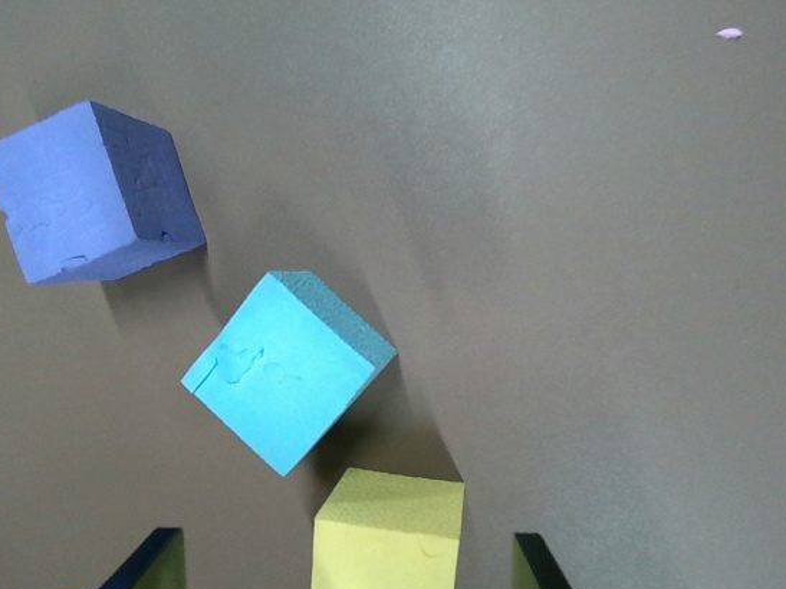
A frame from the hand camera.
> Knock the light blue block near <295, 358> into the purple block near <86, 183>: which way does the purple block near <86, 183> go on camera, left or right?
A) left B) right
A) left
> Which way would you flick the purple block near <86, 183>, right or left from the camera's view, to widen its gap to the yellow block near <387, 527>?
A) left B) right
A) left
